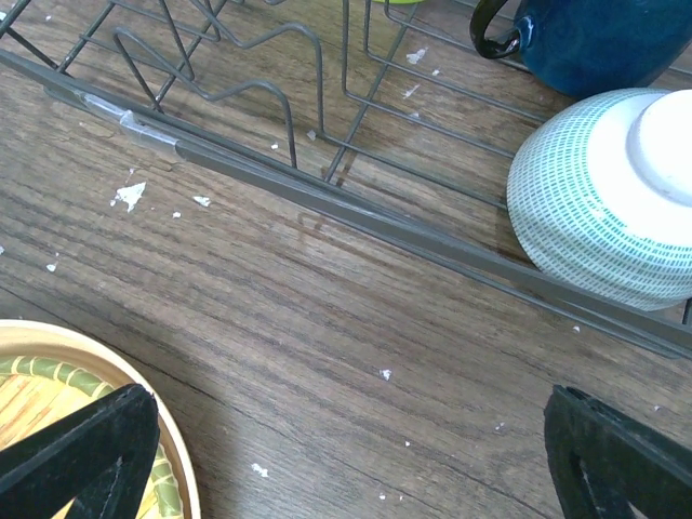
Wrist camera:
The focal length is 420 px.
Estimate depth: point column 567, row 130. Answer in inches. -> Roughly 8 inches.
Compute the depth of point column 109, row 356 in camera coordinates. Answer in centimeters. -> Roughly 20 centimeters.
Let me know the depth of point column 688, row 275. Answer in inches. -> Looks like 7 inches.
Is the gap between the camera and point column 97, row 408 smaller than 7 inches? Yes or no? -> yes
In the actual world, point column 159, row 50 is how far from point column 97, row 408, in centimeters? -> Best guess: 26 centimeters.
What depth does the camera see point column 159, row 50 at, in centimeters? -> Point column 159, row 50 sits about 27 centimeters away.
